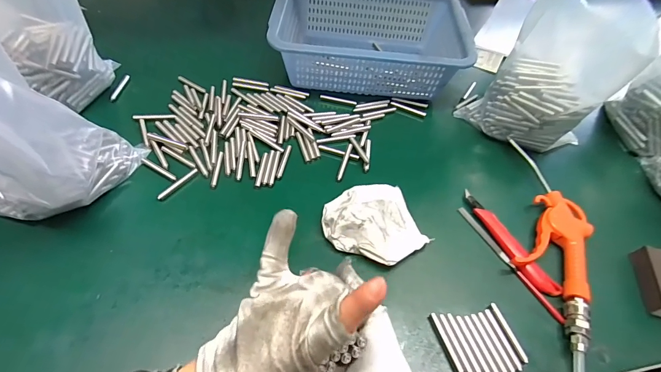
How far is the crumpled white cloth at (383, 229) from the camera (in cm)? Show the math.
Opposite edges: (347, 189), (395, 265)
Physical size across the view ≈ 10.3 cm
Size in pixels = √((395 − 347)² + (265 − 189)²) = 90 px
Focal length ≈ 350 px
Depth = focal length × physical size / size in pixels = 350 × 10.3 / 90 = 40.1 cm
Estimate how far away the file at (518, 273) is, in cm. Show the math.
Opposite edges: (459, 207), (564, 323)
Physical size across the view ≈ 17.8 cm
Size in pixels = √((564 − 459)² + (323 − 207)²) = 156 px
Depth = focal length × physical size / size in pixels = 350 × 17.8 / 156 = 39.9 cm
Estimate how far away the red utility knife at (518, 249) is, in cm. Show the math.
Opposite edges: (464, 197), (557, 296)
Physical size across the view ≈ 15.8 cm
Size in pixels = √((557 − 464)² + (296 − 197)²) = 136 px
Depth = focal length × physical size / size in pixels = 350 × 15.8 / 136 = 40.7 cm
